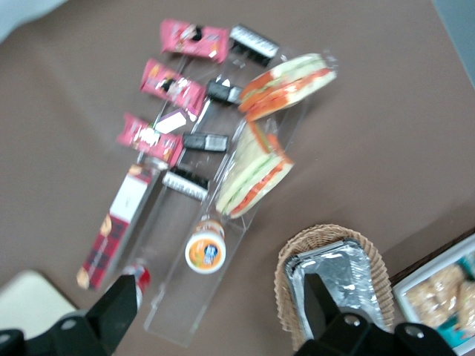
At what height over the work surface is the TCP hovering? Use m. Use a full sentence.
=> To bring its tips level with the work surface, the hand must descend 0.456 metres.
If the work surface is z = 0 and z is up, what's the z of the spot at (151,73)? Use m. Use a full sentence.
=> Relative to the work surface, the height of the spot at (151,73) is 0.065 metres.
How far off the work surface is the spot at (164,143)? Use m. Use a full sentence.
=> Relative to the work surface, the height of the spot at (164,143) is 0.065 metres.
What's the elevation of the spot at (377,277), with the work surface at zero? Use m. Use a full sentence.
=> The spot at (377,277) is 0.070 metres above the work surface.
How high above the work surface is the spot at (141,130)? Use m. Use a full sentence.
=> Relative to the work surface, the height of the spot at (141,130) is 0.065 metres.
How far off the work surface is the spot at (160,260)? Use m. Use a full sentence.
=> The spot at (160,260) is 0.000 metres above the work surface.
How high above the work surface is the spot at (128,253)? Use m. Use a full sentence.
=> The spot at (128,253) is 0.000 metres above the work surface.
